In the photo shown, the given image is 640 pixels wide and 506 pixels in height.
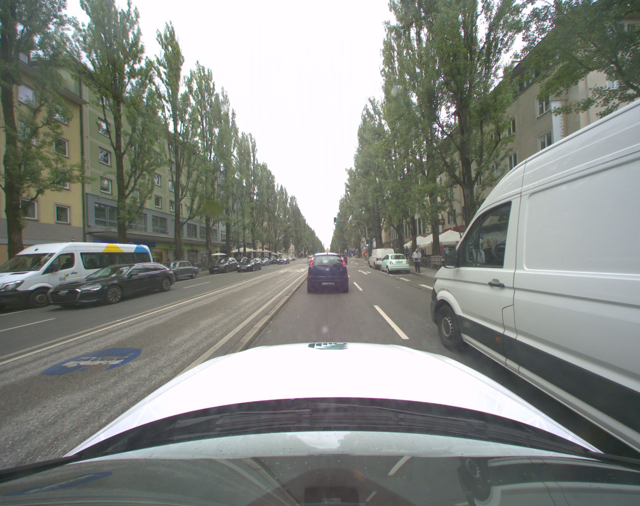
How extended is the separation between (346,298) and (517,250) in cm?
605

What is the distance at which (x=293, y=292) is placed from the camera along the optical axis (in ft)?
30.7

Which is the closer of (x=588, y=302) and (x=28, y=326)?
(x=588, y=302)

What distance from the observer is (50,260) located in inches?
370

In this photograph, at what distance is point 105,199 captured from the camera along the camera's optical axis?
24.0m

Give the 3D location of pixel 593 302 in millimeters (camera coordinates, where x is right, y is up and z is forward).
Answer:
(1880, -350, 1676)

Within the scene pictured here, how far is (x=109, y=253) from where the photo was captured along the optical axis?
39.6ft

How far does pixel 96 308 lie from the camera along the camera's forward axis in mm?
8350

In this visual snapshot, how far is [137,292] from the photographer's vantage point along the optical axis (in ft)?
33.2

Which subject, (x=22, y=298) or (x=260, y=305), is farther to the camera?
(x=22, y=298)

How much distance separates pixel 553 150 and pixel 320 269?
745cm

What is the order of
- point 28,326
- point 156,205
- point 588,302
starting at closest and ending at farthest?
point 588,302 → point 28,326 → point 156,205

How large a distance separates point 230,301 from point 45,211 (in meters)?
22.8

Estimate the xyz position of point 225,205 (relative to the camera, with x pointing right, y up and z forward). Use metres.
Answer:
(-16.49, 7.65, 40.04)

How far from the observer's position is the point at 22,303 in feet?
28.0

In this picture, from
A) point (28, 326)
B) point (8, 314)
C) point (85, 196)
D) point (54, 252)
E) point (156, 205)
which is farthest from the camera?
point (156, 205)

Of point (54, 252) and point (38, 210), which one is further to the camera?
point (38, 210)

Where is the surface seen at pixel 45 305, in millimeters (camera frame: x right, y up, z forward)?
(-10602, -1999, 9090)

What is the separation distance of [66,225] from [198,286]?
17.0 metres

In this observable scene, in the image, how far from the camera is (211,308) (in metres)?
6.54

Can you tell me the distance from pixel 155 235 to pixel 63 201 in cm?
858

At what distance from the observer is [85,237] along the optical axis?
71.6ft

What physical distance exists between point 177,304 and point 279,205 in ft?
229
